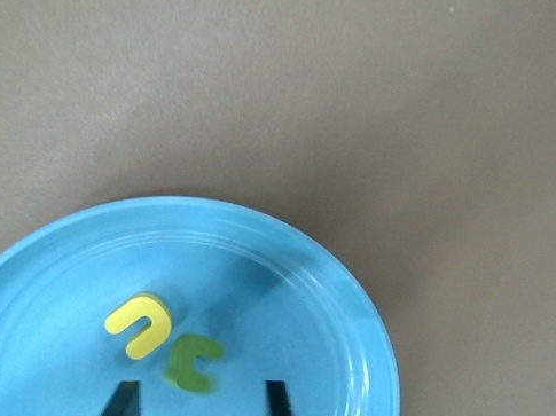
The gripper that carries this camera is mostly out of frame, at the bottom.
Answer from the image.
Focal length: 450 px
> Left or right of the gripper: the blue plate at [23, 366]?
Left, judging by the image.
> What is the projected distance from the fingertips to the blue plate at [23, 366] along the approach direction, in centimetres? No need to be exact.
Estimated 2 cm.
